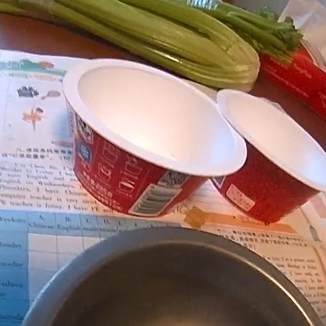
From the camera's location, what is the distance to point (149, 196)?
0.609 ft

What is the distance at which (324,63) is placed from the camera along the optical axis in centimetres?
50.4

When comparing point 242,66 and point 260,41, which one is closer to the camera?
point 242,66

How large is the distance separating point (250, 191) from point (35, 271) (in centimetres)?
14.8

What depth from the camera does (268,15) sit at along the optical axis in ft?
1.435

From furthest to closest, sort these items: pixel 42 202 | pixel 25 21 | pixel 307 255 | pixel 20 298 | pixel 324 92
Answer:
1. pixel 324 92
2. pixel 25 21
3. pixel 307 255
4. pixel 42 202
5. pixel 20 298

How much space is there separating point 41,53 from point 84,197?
0.190 m

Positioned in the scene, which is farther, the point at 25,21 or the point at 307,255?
the point at 25,21

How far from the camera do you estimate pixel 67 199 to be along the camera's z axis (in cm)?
19.3

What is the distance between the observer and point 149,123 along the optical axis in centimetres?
24.9

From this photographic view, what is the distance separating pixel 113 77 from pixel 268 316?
6.43 inches

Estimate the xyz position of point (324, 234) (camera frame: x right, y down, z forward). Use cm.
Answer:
(14.2, 5.2, 28.4)

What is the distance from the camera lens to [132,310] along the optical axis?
0.138 m

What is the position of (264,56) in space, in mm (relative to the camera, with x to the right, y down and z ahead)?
(160, -167, 520)

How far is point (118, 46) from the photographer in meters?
0.399

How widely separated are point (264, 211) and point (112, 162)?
12.2 cm

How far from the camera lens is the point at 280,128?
293 mm

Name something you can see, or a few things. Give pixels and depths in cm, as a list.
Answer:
- round table (33, 28): 36.9 cm
